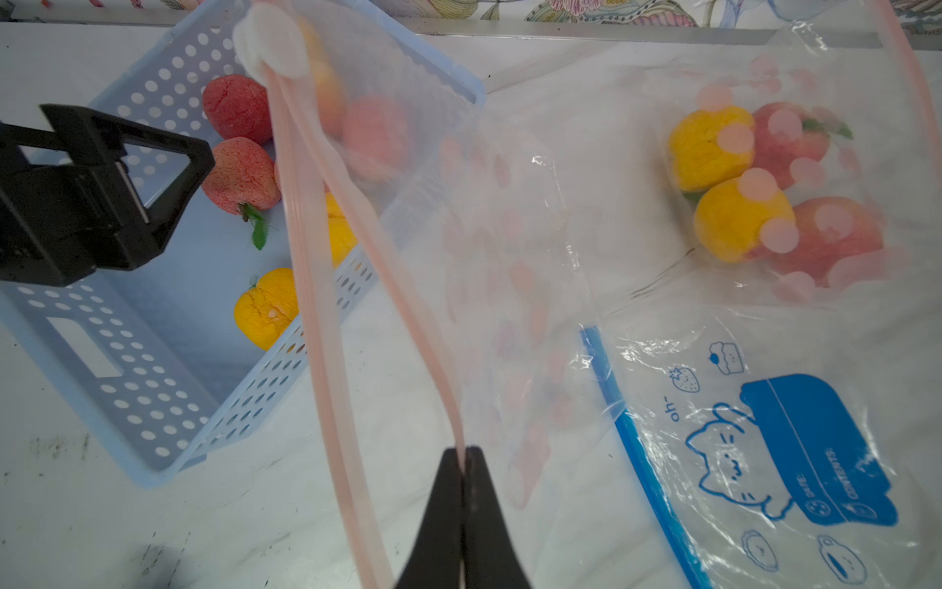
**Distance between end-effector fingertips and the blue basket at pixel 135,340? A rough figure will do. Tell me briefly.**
Roughly 33 cm.

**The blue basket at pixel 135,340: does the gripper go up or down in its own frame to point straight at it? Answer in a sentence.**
Go down.

